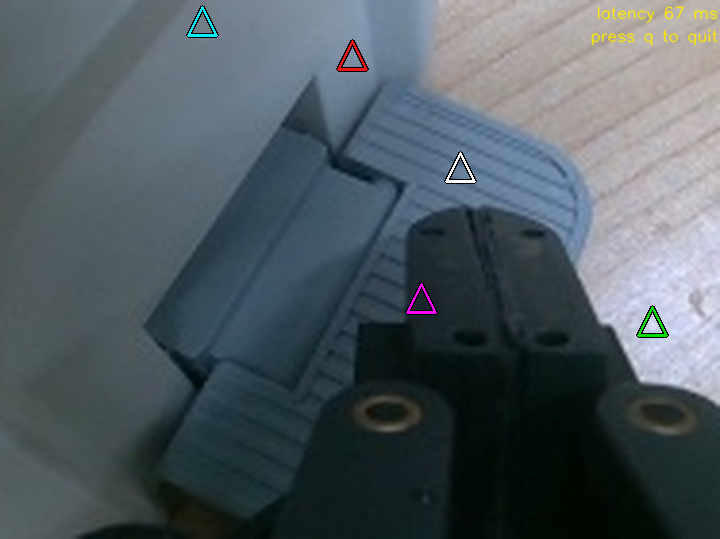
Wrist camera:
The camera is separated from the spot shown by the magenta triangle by 3.3 inches.
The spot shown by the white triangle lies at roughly 5.0 inches from the camera.
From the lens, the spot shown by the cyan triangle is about 3.2 inches away.
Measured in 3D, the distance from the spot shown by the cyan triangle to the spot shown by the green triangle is 3.2 inches.
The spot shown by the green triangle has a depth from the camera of 5.0 inches.
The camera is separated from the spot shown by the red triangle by 4.8 inches.
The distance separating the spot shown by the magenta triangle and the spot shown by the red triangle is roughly 2.0 inches.
